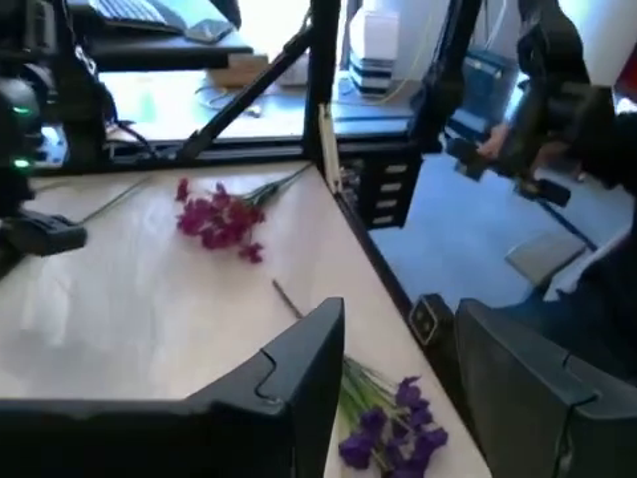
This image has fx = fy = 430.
(1) Determine the distance from pixel [280, 352] to pixel [55, 267]. Give it in centimeters. No need to be exact.
Solution: 58 cm
(2) Depth reading at pixel [365, 266]? Give it in centimeters. No need to be exact.
Solution: 62 cm
(3) I want to know how far pixel [543, 388] is from the camera. Give it in centimeters. No need to be exact.
Solution: 6 cm
(4) So how far away from us is pixel [280, 352] in this picture? Give it in centimeters. No need to be exact.
Solution: 7 cm
(5) How far is pixel [543, 388] located from pixel [603, 35]? Give it in centimeters. No need to be exact.
Solution: 356 cm
